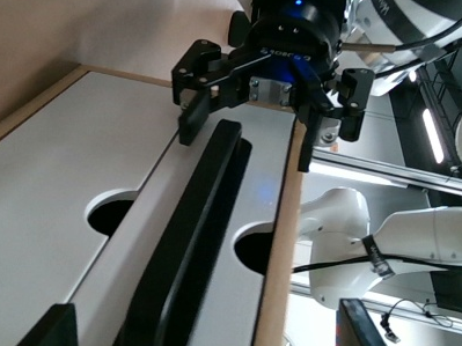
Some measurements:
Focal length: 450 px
how much do i slide the jaws over and up or down so they're lined up on the handle located at (183, 263)

Left: 0.5 inches and up: 0.4 inches

What is the forward (approach-axis) distance from the jaw tips to the handle located at (183, 263)?

0.8 inches

